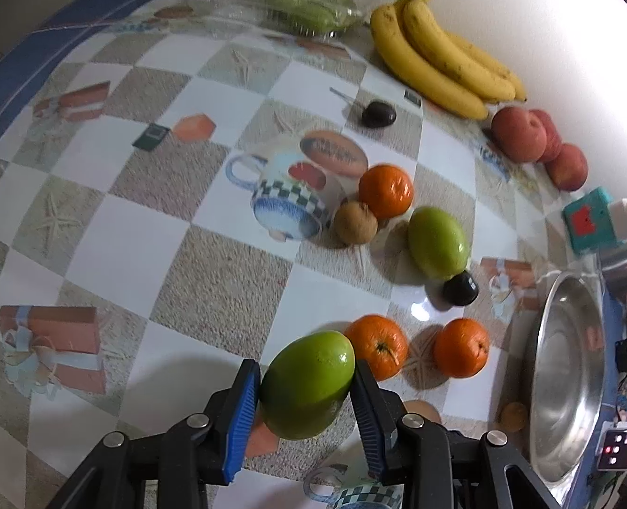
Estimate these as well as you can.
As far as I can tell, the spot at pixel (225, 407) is 75 mm from the camera.
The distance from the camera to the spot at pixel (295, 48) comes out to 233 mm.
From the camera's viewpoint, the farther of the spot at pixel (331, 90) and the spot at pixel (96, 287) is the spot at pixel (331, 90).
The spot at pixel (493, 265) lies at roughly 213 mm from the camera.
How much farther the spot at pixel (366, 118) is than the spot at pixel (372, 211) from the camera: 32 mm.
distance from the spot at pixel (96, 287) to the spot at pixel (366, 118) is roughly 222 mm
